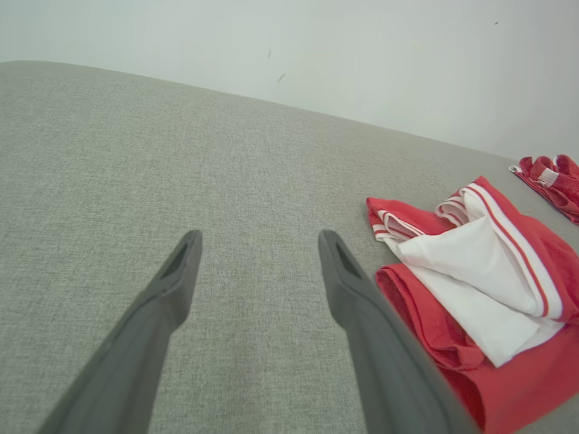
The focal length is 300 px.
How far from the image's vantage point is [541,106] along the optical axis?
0.71m

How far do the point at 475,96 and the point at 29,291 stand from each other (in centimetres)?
81.0

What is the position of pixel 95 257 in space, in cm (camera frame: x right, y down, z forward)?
(-12.5, 2.7, 17.6)

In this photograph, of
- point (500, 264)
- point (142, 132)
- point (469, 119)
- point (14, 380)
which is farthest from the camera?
point (469, 119)

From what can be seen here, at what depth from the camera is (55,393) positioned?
0.421 feet

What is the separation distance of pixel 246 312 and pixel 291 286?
3.8 centimetres

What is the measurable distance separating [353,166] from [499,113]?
1.871 ft

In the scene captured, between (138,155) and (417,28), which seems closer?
(138,155)

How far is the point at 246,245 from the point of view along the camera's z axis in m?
0.22

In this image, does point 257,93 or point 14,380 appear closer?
point 14,380

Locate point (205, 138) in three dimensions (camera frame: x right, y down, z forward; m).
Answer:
(-0.088, -0.083, 0.298)

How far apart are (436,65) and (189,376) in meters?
0.68

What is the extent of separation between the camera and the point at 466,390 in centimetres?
18.8

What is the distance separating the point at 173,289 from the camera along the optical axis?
78 millimetres

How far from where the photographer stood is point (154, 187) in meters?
0.23

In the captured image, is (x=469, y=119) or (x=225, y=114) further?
(x=469, y=119)

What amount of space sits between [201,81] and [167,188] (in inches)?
14.46

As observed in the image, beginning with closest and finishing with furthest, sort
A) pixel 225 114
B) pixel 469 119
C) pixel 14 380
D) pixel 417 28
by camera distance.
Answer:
1. pixel 14 380
2. pixel 225 114
3. pixel 417 28
4. pixel 469 119

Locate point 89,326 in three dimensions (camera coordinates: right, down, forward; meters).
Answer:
(-0.111, 0.062, 0.152)

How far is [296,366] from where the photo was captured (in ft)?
0.59

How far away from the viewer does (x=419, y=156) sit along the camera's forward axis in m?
0.43

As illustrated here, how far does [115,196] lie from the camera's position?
212 millimetres

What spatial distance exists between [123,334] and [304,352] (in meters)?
0.14
